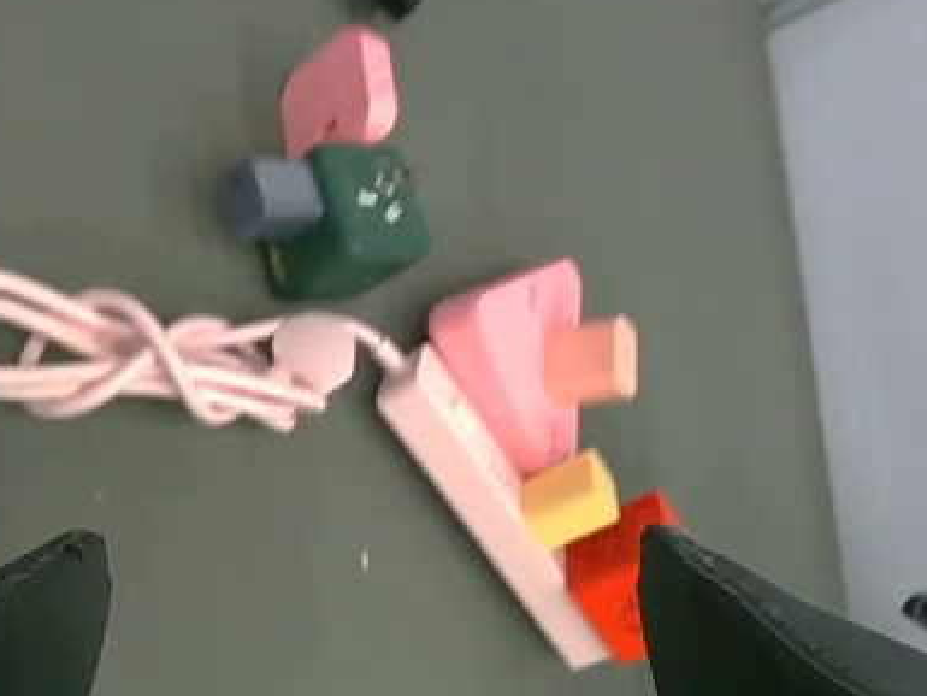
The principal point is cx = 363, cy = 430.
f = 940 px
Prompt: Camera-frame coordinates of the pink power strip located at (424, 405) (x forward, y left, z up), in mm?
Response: (455, -29, 12)

